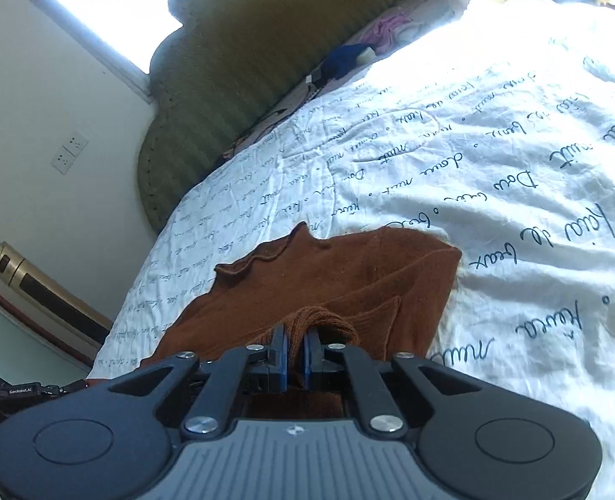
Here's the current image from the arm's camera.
Operator: Depth estimate for the green padded headboard at column 232, row 85, please.
Robot: approx. 114.2cm
Operator: Is the point at column 330, row 356 nearer the camera than the point at column 394, row 46 is?
Robot: yes
Operator: Estimate the distance from the camera to the point at column 507, row 112.
Robot: approx. 24.1cm
Operator: Depth comparison between the point at column 268, row 318 and the point at column 62, row 234: which is farther?
Robot: the point at column 62, row 234
Operator: How far away does the gold tower fan at column 34, row 283 sit from the point where this was shot?
Robot: approx. 81.5cm
Operator: Depth to the point at column 61, row 185, please.
Robot: approx. 97.0cm
Operator: What's the distance to the point at column 84, row 51 from the camera position?
Robot: approx. 85.5cm
